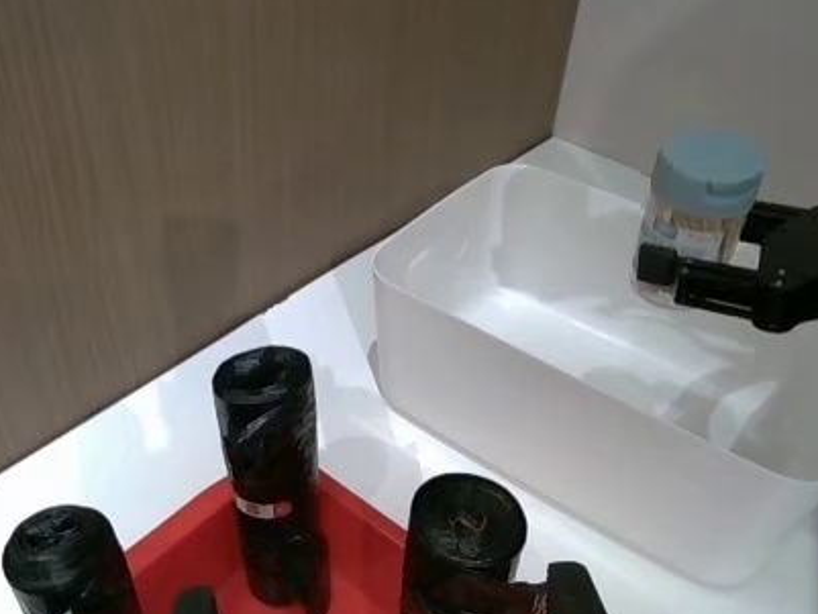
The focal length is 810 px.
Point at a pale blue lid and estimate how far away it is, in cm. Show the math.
Location: (706, 174)
Edge pixels: (657, 156), (759, 185)
Size in pixels = sqrt((759 - 657)^2 + (185 - 156)^2) = 106 px
Real size: about 4.9 cm
Depth = focal length * real size / size in pixels = 810 * 4.9 / 106 = 37.4 cm
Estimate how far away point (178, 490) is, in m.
0.541
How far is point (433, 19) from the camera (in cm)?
65.0
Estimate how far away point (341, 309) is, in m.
0.679
